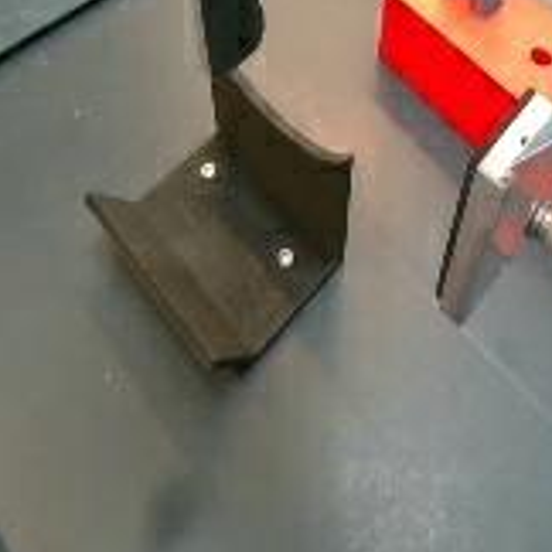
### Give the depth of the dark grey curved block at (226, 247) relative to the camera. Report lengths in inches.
It's roughly 13.5 in from the lens.

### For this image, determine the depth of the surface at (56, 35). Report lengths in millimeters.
I'd say 447 mm.

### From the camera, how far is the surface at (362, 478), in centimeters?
The camera is 28.5 cm from the surface at (362, 478).

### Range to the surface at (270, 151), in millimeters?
It's 333 mm away.

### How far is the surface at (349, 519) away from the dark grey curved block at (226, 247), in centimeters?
Estimated: 14.5 cm.

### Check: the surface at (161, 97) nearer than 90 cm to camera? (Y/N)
Y

